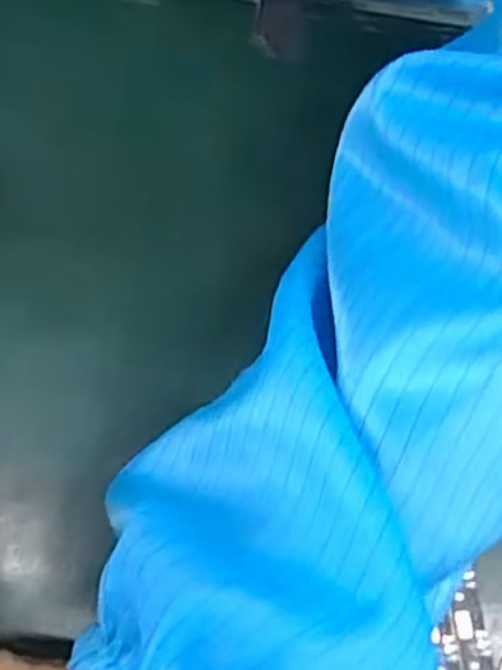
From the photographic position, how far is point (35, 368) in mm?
281

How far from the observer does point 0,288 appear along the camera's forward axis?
0.935 ft

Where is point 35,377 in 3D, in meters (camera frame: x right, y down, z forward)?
(-0.075, 0.015, 0.281)

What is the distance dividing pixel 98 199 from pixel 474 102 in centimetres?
13.0

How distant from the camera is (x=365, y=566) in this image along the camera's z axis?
0.17 m

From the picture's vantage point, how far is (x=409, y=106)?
0.23 m

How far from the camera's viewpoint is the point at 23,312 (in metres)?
0.28

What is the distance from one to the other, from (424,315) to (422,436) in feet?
0.10

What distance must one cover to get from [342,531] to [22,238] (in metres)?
0.17

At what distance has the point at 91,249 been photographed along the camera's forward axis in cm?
29.0

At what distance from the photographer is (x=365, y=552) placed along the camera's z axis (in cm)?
17.6

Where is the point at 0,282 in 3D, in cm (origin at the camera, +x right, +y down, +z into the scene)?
(-8.8, -1.9, 28.5)

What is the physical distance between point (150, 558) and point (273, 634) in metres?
0.03

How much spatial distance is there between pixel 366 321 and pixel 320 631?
7.7 centimetres

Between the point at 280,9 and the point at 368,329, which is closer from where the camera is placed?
the point at 368,329

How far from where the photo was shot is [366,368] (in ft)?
0.66

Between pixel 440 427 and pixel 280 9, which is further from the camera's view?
pixel 280 9

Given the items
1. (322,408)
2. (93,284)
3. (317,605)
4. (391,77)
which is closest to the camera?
(317,605)

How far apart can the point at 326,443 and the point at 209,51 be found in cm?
17.0

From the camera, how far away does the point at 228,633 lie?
166 mm

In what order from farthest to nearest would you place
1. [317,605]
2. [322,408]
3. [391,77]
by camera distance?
[391,77] > [322,408] > [317,605]

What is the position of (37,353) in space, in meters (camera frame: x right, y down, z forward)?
(-0.074, 0.006, 0.282)
